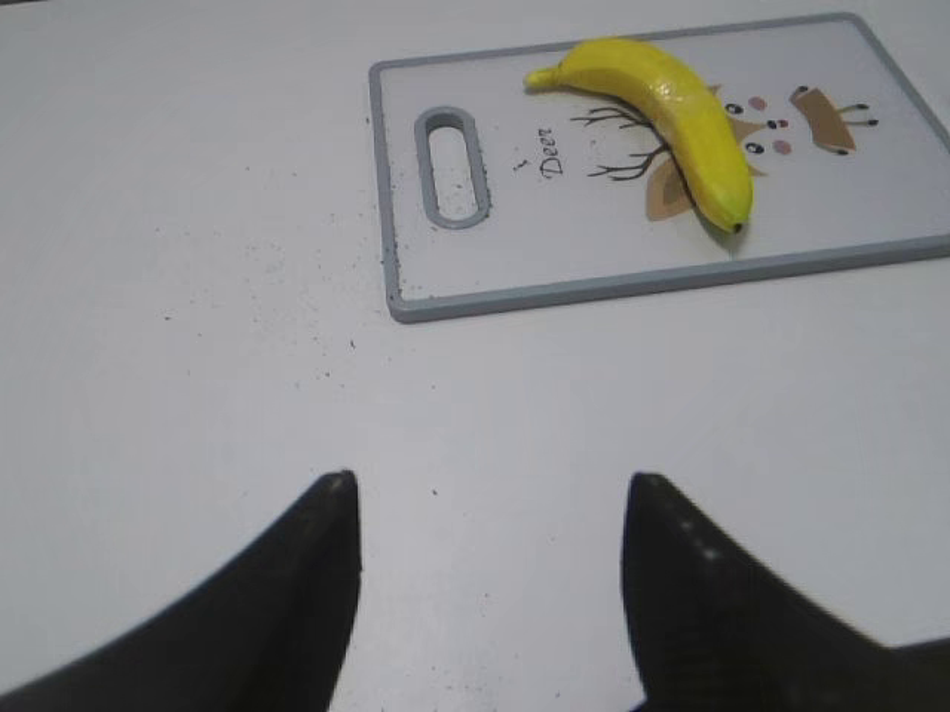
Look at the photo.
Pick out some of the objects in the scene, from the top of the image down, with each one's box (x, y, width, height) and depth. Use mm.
gray cutting board: [370, 15, 580, 307], 444 mm
yellow banana: [525, 37, 228, 194], 438 mm

